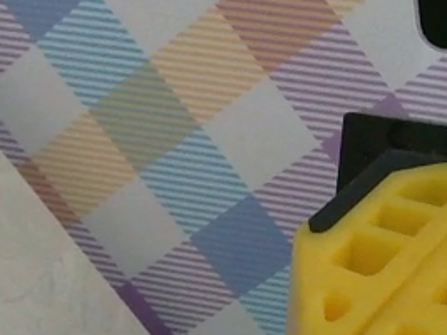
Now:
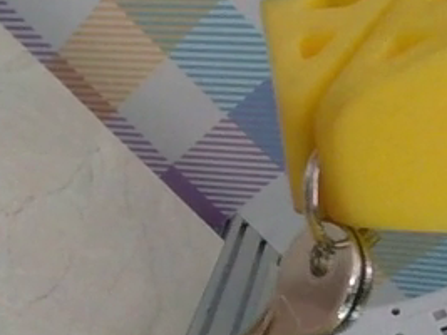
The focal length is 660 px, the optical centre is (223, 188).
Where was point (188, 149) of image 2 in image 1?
[147, 267]
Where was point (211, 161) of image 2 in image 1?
[168, 281]
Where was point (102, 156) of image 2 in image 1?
[64, 266]
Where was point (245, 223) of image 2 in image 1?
out of view
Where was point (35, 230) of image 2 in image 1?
out of view
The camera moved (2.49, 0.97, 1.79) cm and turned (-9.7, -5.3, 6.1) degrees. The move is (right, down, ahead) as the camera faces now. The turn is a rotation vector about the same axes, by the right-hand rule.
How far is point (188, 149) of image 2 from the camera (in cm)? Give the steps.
In image 1: (147, 267)
Lens distortion: small
Without the rotation = (147, 267) rotated by (9.7, 5.3, -6.1) degrees = (211, 159)
Shift in x = 211 - 188 = 23 px
Pixels from centre = 211 - 223 = -12 px
Depth = (focal length * move right - pixels from centre * move ahead) / shift = (660 * 2.49 - (-12) * 1.79) / 23 = (1643.4 - (-21.48)) / 23 = 1664.88 / 23 = 72.4 cm
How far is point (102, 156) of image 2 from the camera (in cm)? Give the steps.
In image 1: (64, 266)
Lens distortion: small
Without the rotation = (64, 266) rotated by (9.7, 5.3, -6.1) degrees = (131, 166)
Shift in x = 131 - 102 = 29 px
Pixels from centre = 131 - 223 = -92 px
Depth = (focal length * move right - pixels from centre * move ahead) / shift = (660 * 2.49 - (-92) * 1.79) / 29 = (1643.4 - (-164.68)) / 29 = 1808.08 / 29 = 62.3 cm
